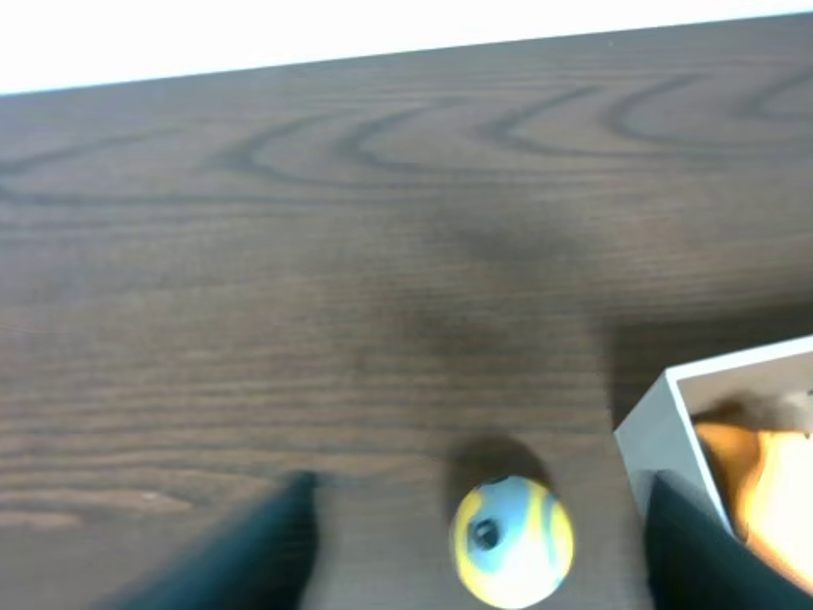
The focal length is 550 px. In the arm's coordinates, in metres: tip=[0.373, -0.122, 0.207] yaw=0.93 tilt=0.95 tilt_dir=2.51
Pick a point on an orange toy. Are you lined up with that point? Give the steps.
Orange toy: pixel (808, 510)
Where the gripper would land if lowered vertically: (471, 567)
Offset right in the picture ≈ 0.138 m
Offset up in the picture ≈ 0.018 m
Picture right, in the arm's axes = (cos(yaw), sin(yaw)) = (cos(0.93), sin(0.93)) = (0.598, 0.802)
Picture up, in the arm's axes = (-sin(yaw), cos(yaw)) = (-0.802, 0.598)
Move = offset right × picture right + offset up × picture up = 0.138 × (0.598, 0.802) + 0.018 × (-0.802, 0.598) = (0.068, 0.121) m
New position = tip + move = (0.373, -0.122) + (0.068, 0.121) = (0.441, -0.001) m
Distance to move = √(0.068² + 0.121²) = 0.139 m
Lined up (within 0.02 m)? 0.139 ≥ 0.02, so no
